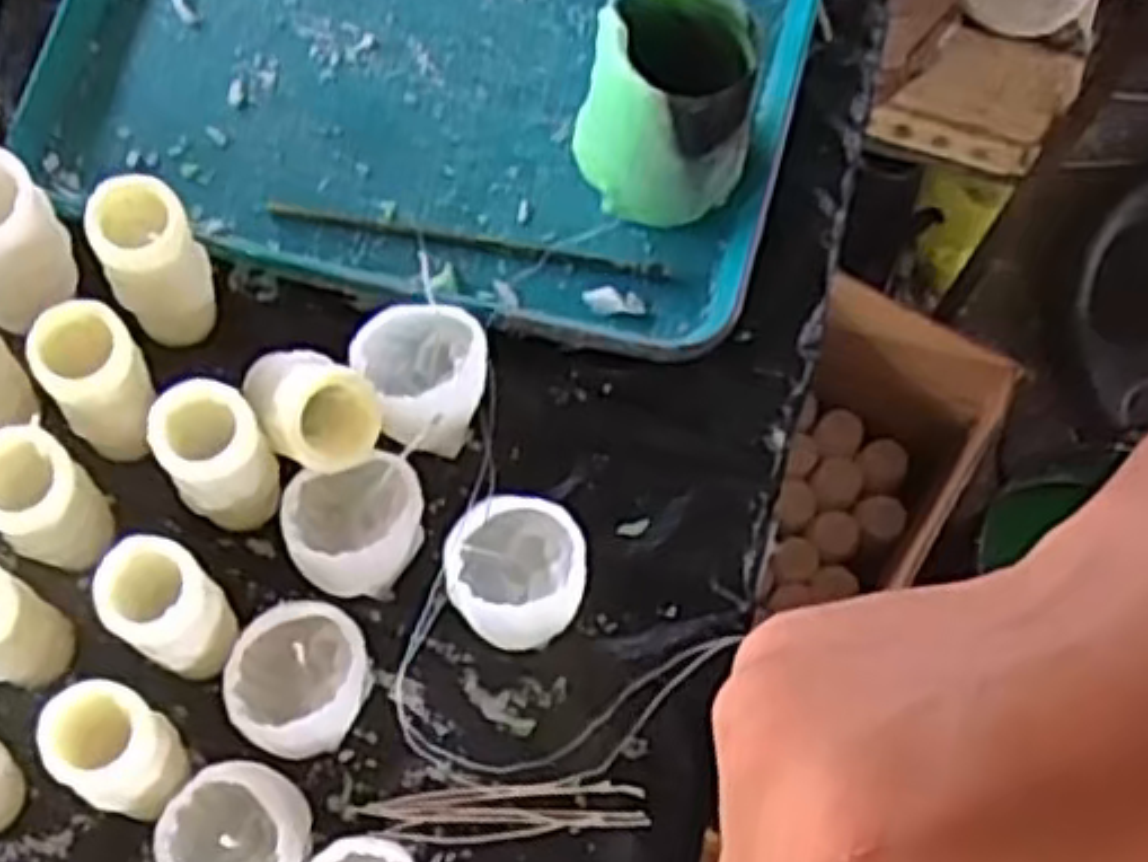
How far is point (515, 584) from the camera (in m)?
0.650
